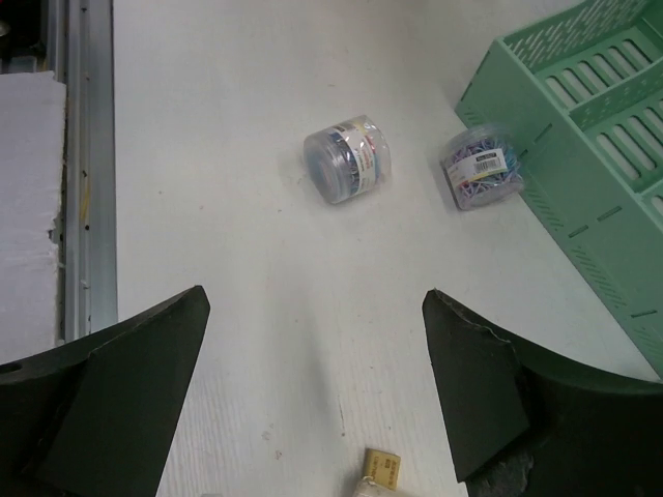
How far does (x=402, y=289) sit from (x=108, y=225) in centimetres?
25.0

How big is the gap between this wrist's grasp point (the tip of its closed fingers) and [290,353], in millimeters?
173

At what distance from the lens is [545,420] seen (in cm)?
6.7

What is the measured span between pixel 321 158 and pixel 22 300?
250 mm

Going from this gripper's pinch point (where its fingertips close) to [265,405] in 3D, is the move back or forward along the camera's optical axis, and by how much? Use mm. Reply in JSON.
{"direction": "forward", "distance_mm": 146}

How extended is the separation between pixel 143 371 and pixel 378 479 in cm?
22.8

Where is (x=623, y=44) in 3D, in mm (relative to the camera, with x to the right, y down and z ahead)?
(324, -234, 446)

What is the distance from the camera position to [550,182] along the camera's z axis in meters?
0.34

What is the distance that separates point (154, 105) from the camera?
0.37 meters

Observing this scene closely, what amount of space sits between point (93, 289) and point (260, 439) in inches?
6.94

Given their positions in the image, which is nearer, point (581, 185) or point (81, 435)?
point (81, 435)

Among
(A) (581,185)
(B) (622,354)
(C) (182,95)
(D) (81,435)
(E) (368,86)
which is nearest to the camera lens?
(D) (81,435)

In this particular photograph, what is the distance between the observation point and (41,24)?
38.5 cm

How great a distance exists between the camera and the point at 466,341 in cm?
10.6

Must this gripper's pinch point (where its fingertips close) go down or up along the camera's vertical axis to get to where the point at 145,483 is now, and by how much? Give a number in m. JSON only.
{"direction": "down", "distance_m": 0.042}

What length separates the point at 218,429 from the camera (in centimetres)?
28.7

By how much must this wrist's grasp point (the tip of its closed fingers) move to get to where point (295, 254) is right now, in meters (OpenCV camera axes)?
(-0.024, -0.017, 0.187)

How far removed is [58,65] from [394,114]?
325mm

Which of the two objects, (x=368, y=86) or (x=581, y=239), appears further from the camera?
(x=368, y=86)

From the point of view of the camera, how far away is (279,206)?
13.78 inches

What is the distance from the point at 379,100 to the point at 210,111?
6.38 inches

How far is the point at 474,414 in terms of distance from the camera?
0.10 metres

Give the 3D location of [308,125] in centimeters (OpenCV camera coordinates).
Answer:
(-2.2, -12.1, 38.0)

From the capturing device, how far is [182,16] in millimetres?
411

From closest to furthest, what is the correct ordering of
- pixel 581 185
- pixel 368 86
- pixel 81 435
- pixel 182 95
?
pixel 81 435, pixel 581 185, pixel 182 95, pixel 368 86

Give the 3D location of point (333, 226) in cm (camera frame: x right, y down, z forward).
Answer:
(0.1, -2.4, 34.8)

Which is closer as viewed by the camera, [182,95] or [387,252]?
[387,252]
